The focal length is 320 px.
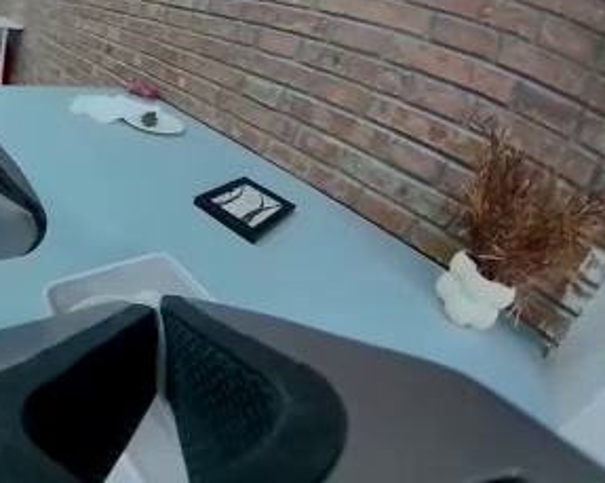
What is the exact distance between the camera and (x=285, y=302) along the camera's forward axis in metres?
0.398

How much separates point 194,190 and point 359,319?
306 mm

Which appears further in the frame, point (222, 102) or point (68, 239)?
point (222, 102)

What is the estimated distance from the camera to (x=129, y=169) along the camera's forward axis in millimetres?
460

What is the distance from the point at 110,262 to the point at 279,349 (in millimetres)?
294

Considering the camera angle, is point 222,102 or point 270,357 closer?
point 270,357

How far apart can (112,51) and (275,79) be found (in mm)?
748

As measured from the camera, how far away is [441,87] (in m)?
0.558

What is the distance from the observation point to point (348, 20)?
57.3cm

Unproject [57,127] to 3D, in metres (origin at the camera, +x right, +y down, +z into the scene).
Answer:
(-0.456, -0.201, 0.455)

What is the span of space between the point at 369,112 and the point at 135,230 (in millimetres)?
493

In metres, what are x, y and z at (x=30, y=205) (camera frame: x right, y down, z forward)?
(-0.112, -0.009, 0.102)

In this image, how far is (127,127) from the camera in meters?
0.585

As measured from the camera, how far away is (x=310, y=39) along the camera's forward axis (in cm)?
61.7

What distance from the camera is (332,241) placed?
56.1 cm

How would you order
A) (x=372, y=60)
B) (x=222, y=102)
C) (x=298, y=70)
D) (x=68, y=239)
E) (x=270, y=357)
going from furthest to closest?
(x=222, y=102)
(x=298, y=70)
(x=372, y=60)
(x=68, y=239)
(x=270, y=357)

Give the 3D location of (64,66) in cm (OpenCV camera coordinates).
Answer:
(-113.2, -83.8, 109.2)

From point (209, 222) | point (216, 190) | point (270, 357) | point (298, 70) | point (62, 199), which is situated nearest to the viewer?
point (270, 357)

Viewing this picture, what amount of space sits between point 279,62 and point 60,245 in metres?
0.609

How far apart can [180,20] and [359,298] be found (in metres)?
0.857

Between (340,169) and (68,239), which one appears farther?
(340,169)

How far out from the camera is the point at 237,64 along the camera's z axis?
708mm

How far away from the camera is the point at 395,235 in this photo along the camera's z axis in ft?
2.237
